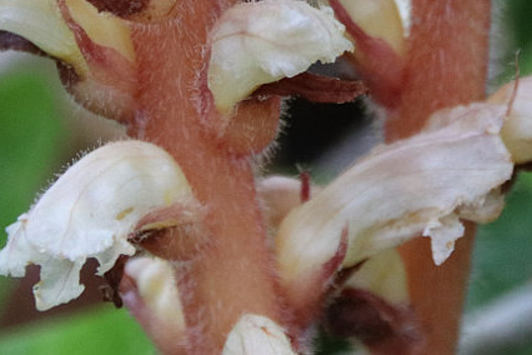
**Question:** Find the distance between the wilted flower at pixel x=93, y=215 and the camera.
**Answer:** 0.122 m

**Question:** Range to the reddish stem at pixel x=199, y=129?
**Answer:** 0.128 m

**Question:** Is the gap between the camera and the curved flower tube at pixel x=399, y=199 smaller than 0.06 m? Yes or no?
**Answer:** no

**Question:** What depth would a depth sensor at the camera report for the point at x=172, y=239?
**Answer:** 0.127 m

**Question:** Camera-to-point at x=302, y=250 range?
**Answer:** 0.132 m

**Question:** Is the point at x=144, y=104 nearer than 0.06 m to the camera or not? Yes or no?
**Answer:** no

